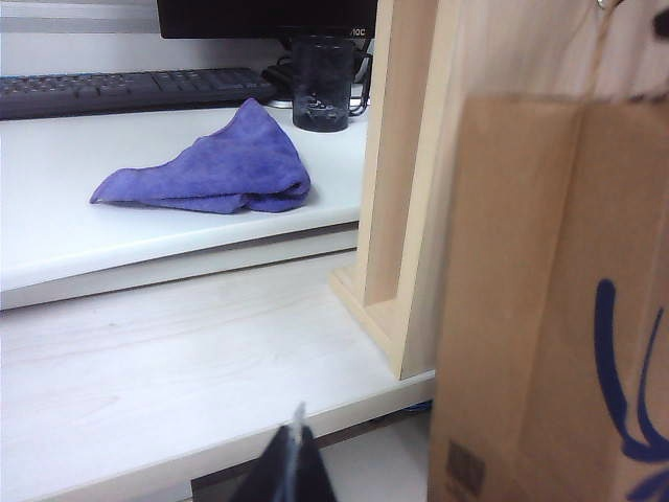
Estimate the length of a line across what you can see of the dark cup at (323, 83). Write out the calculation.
Real size ~ 6.8 cm
Opposite edges: (294, 83), (350, 83)
Apparent size = 350 - 294 = 56 px
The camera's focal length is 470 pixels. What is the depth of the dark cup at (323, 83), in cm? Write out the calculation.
Depth = focal length * real size / apparent size = 470 * 6.8 / 56 = 57.1 cm
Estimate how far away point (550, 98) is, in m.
0.259
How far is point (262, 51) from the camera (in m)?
0.763
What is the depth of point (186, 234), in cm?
36.0
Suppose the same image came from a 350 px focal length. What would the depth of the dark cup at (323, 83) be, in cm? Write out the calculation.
Depth = focal length * real size / apparent size = 350 * 6.8 / 56 = 42.5 cm
